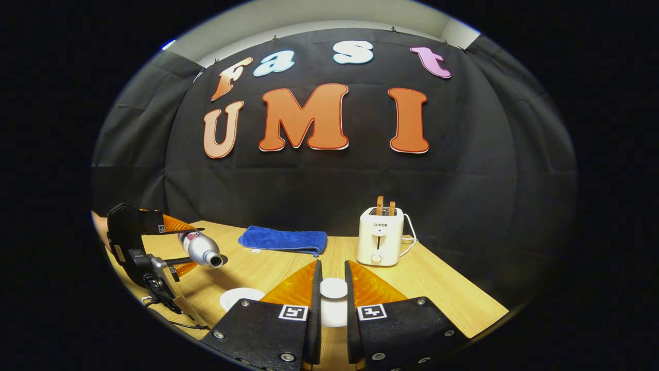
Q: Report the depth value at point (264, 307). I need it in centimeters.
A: approx. 6.2 cm
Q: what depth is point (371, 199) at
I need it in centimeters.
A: approx. 59.8 cm
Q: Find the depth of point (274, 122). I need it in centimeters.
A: approx. 57.3 cm
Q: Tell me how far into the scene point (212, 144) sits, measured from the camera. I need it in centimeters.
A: approx. 62.4 cm
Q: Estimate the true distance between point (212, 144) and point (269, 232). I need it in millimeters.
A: approx. 560 mm
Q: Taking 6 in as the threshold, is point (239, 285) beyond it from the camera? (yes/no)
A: yes
